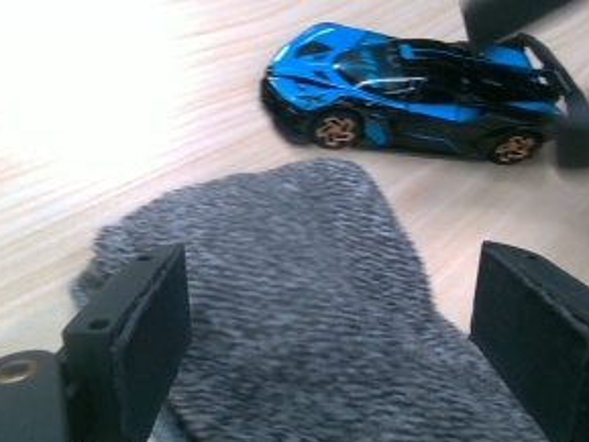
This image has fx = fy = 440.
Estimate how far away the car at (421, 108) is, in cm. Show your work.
True span ≈ 5.3 cm
Endpoints: (419, 151), (425, 39)
Span in pixels = √((425 − 419)² + (151 − 39)²) = 112 px
Distance = focal length × true span / span in pixels = 440 × 5.3 / 112 = 20.8 cm
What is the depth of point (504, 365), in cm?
8.7
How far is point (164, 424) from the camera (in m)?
0.118
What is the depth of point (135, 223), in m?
0.125
